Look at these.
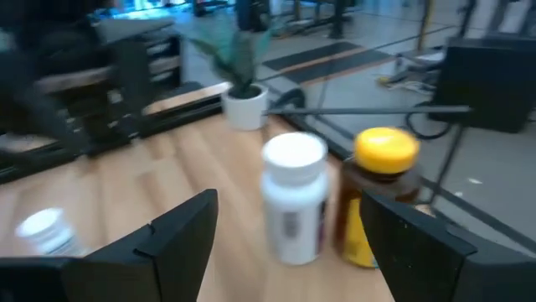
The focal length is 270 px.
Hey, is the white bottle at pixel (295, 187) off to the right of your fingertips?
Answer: yes
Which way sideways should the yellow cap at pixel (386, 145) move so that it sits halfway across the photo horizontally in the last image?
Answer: left
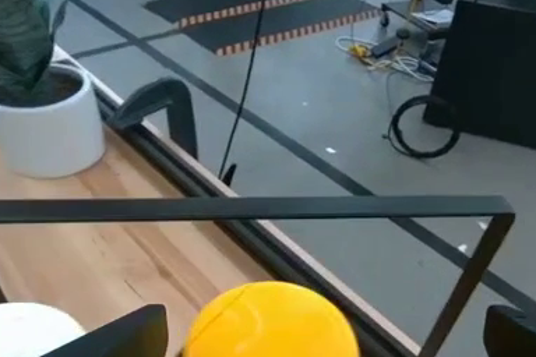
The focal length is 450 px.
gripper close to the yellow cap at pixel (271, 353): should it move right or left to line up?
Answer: left
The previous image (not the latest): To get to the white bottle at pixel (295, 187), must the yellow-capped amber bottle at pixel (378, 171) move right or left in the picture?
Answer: left
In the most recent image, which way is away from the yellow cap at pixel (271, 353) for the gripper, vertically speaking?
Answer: up
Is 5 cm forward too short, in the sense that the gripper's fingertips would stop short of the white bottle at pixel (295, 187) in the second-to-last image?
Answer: yes
